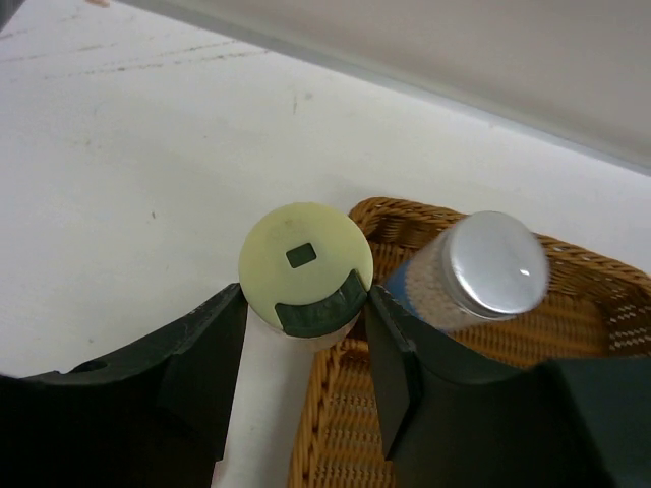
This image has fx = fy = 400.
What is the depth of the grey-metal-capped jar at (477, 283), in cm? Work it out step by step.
True size ≈ 5.6 cm
Opposite edges: (439, 236), (506, 319)
Apparent size = √((506 - 439)² + (319 - 236)²) = 107 px
Depth = focal length · true size / apparent size = 400 · 5.6 / 107 = 20.9 cm
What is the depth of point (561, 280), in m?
0.364
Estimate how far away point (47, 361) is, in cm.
29.1
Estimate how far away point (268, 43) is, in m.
0.441
